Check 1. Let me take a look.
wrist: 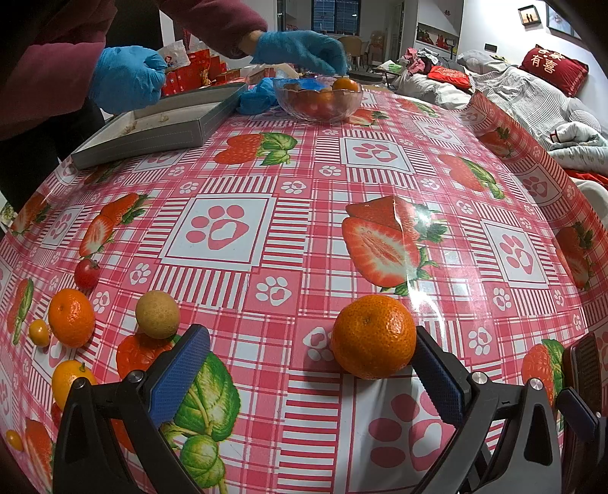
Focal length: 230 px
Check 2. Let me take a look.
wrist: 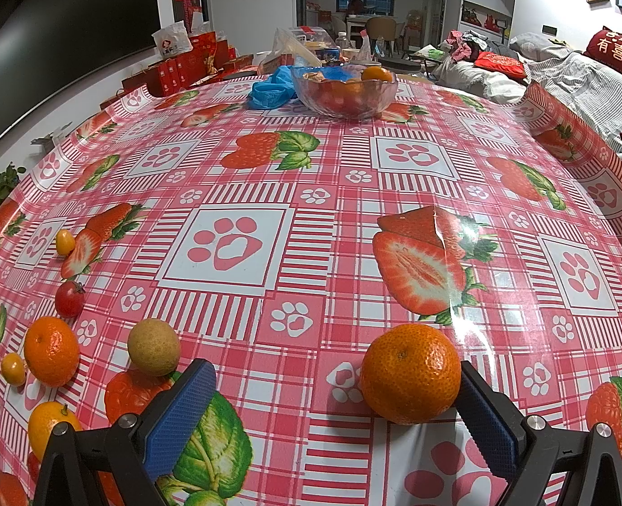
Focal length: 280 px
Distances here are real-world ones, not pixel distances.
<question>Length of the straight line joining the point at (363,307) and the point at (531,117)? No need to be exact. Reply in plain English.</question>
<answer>It's about 17 in.</answer>
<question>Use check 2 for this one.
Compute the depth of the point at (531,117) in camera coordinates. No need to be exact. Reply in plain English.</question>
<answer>I'd estimate 11 in.</answer>
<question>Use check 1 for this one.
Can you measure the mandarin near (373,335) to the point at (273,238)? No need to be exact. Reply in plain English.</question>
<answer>Close to 2 in.</answer>
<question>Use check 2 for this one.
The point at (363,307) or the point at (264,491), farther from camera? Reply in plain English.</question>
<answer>The point at (363,307) is further.</answer>
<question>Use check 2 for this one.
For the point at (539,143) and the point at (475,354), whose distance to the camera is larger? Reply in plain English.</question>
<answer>The point at (539,143) lies farther out.</answer>
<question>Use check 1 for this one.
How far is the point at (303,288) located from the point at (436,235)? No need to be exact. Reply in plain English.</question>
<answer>They're about 2 in apart.</answer>
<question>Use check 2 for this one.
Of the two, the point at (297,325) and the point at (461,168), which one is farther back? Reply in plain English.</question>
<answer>Farther: the point at (461,168)</answer>
